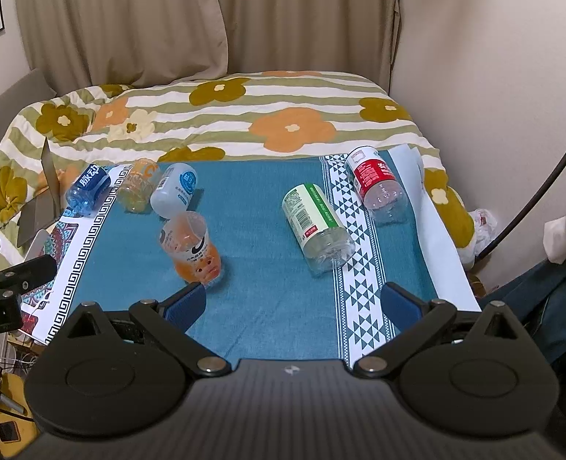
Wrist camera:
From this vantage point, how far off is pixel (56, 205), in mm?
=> 686 mm or so.
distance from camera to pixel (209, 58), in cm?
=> Approximately 117.0 cm.
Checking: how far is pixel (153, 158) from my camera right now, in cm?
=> Roughly 82.9 cm from the viewpoint.
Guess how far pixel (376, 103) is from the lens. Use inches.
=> Pixel (376, 103) sits about 38.9 in away.
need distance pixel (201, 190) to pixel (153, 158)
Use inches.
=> Roughly 20.2 in in a straight line.
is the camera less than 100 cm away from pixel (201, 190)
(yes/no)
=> yes
